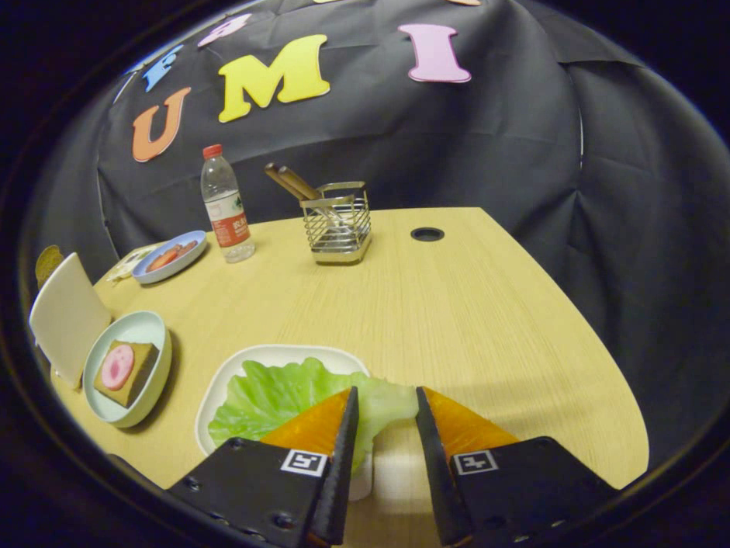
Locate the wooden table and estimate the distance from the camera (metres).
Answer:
(446, 306), 0.257 metres

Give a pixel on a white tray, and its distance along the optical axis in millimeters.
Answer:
(257, 353), 213 millimeters

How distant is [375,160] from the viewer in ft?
1.993

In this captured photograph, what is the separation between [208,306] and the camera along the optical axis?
0.306 m

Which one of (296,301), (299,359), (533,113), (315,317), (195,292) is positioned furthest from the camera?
(533,113)

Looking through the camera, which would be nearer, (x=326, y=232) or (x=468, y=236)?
(x=326, y=232)

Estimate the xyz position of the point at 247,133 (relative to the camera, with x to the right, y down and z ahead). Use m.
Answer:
(-0.360, -0.472, 0.562)

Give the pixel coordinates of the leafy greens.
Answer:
(279, 393)

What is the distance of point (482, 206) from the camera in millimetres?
657

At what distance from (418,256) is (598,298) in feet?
1.966

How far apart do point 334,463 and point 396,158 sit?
69.8 centimetres

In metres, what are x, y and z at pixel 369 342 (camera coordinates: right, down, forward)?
(0.003, 0.074, 0.227)

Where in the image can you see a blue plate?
(169, 256)

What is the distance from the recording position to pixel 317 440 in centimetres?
8.1

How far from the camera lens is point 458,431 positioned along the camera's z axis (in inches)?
3.26

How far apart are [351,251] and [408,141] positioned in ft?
1.478

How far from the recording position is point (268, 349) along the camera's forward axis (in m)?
0.216

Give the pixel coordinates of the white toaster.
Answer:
[67,316]

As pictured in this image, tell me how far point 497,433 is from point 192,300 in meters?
0.415

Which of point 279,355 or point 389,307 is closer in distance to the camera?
point 279,355

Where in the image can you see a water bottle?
[226, 206]

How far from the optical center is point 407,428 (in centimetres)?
14.0

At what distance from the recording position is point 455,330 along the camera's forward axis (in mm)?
224
